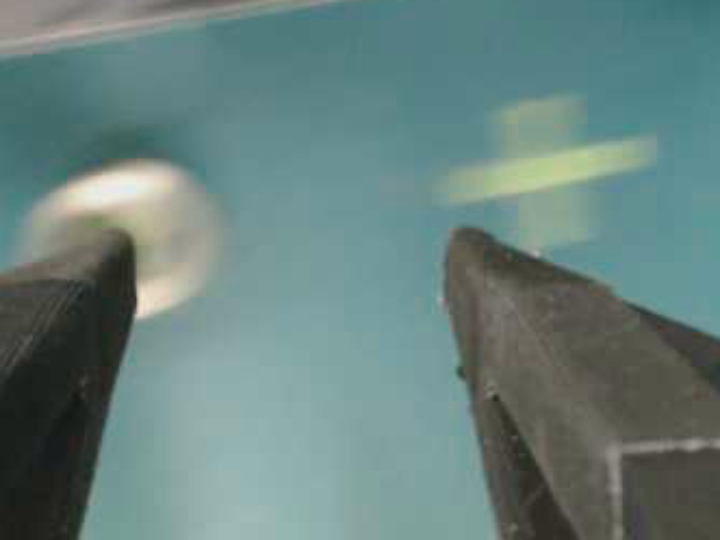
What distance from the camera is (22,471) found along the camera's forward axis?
125 mm

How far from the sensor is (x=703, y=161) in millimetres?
234

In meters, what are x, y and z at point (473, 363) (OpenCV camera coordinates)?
(0.012, 0.010, 0.147)

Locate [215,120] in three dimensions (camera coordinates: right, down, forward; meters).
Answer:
(-0.024, -0.024, 0.229)

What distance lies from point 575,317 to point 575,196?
11.8 centimetres

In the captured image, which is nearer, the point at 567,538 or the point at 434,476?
the point at 567,538

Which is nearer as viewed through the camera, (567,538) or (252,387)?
(567,538)

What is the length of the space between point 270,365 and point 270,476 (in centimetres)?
2.0

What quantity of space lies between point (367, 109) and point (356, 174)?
0.011m

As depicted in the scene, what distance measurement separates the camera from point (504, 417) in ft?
0.444

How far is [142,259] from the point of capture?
234mm

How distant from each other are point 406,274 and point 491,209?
0.70 inches

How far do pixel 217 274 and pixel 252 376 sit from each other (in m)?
0.019

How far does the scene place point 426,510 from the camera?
24.7 centimetres

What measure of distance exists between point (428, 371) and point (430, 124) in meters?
0.042

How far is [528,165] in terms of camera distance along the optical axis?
0.766 ft

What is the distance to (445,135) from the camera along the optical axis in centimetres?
23.2

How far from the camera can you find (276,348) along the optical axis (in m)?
0.239

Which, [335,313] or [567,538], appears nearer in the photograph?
[567,538]

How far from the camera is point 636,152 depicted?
0.234 meters

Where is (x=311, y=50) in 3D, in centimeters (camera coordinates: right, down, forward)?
(-0.8, -3.6, 22.7)
